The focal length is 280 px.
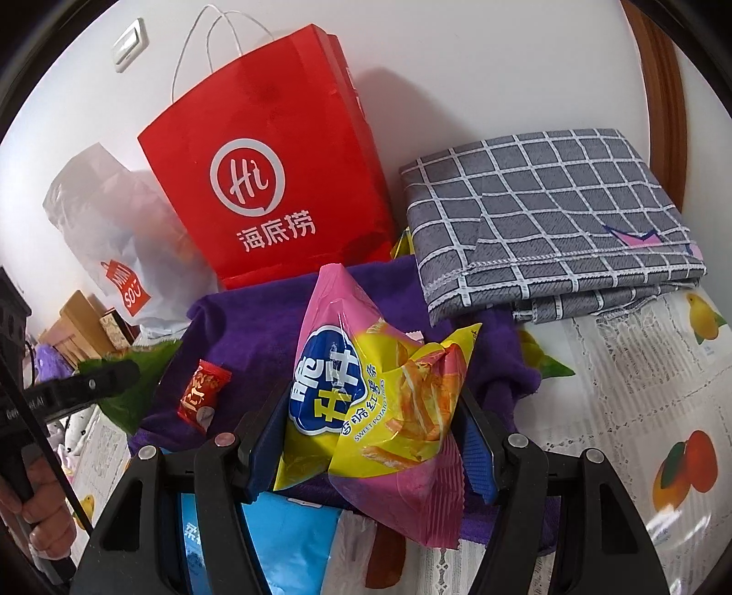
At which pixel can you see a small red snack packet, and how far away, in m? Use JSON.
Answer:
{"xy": [201, 393], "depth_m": 0.223}

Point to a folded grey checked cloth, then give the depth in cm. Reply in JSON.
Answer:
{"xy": [540, 219], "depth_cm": 21.4}

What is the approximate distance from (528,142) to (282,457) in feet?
1.258

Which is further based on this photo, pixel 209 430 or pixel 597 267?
pixel 209 430

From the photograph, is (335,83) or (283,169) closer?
(335,83)

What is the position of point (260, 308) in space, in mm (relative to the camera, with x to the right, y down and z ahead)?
(-132, -4, 315)

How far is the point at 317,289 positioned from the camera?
0.393 feet

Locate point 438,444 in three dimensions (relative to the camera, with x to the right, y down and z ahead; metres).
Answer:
(0.020, 0.041, 0.078)

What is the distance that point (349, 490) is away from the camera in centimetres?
8.2

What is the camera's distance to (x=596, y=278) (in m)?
0.161

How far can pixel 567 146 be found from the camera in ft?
0.786

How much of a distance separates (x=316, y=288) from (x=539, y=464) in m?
0.107

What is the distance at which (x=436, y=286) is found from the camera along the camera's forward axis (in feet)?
0.664

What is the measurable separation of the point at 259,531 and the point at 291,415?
70mm

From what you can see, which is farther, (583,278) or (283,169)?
(283,169)

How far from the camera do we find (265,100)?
17.8 cm

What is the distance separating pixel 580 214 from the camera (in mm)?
212

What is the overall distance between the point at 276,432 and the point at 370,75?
0.371 metres

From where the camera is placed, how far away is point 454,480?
0.311 ft
